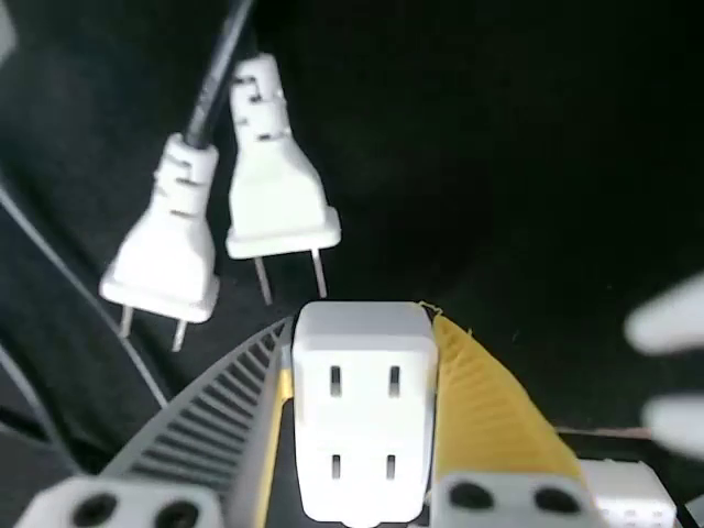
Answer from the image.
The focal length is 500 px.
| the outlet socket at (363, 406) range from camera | 0.11 metres. |
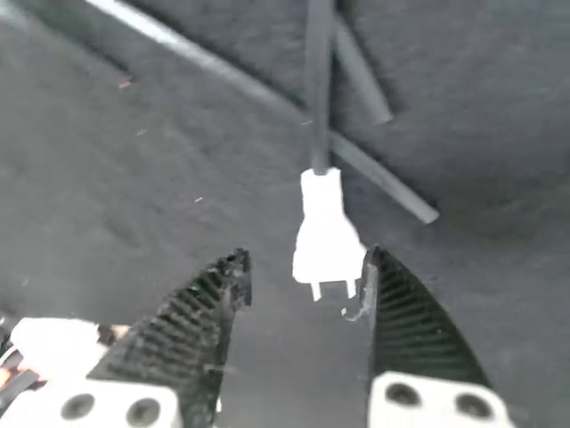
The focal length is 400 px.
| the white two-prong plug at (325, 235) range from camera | 0.14 metres. |
